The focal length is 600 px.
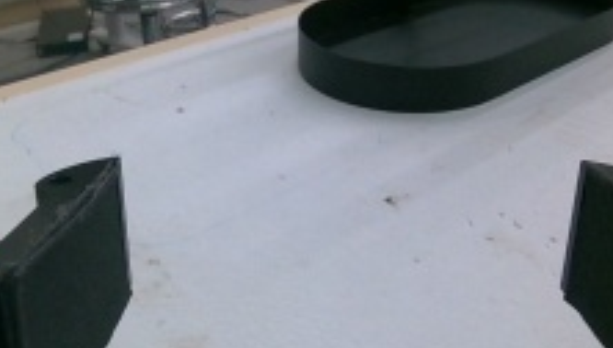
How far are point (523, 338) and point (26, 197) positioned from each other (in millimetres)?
239

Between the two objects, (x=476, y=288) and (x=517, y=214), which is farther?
(x=517, y=214)

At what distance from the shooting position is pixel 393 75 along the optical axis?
359 millimetres

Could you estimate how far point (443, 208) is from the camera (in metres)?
0.29

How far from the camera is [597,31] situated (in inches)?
17.35

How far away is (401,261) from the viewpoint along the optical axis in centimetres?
25.8

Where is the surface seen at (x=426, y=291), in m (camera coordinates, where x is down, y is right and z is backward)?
(0.047, 0.048, -0.243)

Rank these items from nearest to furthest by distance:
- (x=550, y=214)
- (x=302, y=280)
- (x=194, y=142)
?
(x=302, y=280)
(x=550, y=214)
(x=194, y=142)

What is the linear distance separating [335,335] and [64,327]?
158 millimetres

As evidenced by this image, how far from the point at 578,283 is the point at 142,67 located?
0.38m

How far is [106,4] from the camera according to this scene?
135.8 centimetres

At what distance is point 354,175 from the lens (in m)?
0.31

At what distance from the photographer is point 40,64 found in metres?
2.05

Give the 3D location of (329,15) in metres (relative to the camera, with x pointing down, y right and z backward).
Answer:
(-0.123, 0.018, -0.462)

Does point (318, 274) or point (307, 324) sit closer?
point (307, 324)

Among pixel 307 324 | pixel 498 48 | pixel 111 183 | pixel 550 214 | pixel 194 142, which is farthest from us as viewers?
pixel 498 48

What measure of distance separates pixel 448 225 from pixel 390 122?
0.10 m

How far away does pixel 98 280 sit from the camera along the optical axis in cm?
8.7

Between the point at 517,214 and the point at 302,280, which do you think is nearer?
the point at 302,280

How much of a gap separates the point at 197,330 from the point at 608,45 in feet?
1.29

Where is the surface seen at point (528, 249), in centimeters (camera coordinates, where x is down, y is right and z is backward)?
(3.3, 9.6, -26.3)

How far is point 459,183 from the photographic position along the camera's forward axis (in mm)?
307
